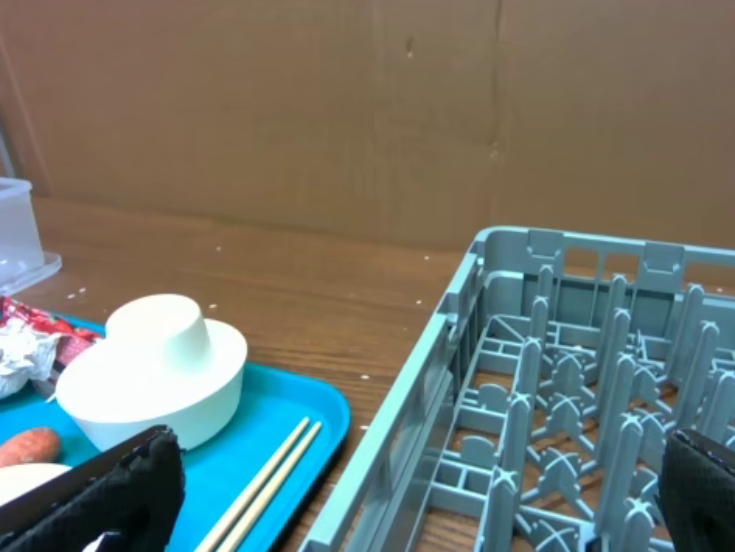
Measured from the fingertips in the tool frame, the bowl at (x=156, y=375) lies 0.170 m to the left, 0.123 m down and 0.191 m forward.
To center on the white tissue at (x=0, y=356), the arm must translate left.
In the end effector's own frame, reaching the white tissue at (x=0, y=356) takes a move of 0.312 m to the left, 0.141 m down and 0.236 m forward.
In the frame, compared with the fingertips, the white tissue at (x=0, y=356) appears higher.
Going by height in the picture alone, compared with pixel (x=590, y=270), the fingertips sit lower.
